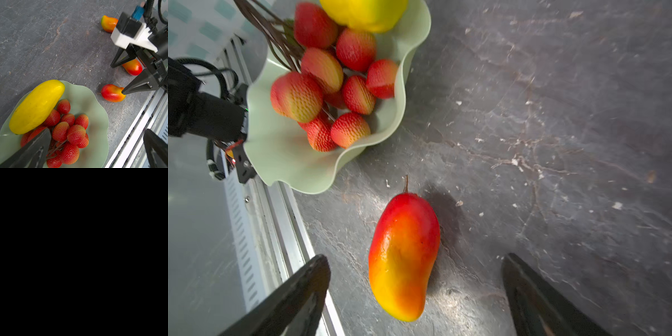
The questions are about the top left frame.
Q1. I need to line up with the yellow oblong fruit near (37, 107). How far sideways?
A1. Left 10.9 centimeters

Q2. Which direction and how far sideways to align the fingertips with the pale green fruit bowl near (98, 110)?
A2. Right 0.9 centimeters

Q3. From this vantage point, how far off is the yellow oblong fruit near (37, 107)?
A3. About 17.6 centimeters

